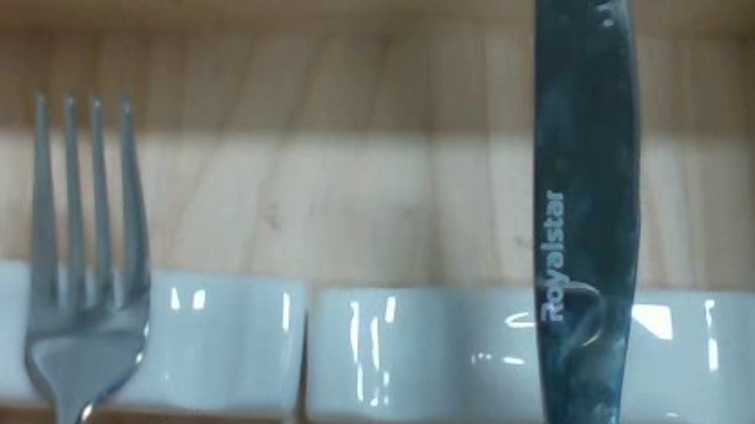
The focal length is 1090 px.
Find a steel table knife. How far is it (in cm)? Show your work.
Pixel: (583, 218)
Edge pixels: (534, 171), (639, 171)
Apparent span = 639 - 534 = 105 px
Physical span: about 1.7 cm
Distance from the camera = focal length * physical span / apparent span = 1090 * 1.7 / 105 = 17.6 cm
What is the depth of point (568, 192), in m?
0.18
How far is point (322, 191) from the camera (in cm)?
26.2
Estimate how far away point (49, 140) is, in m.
0.26
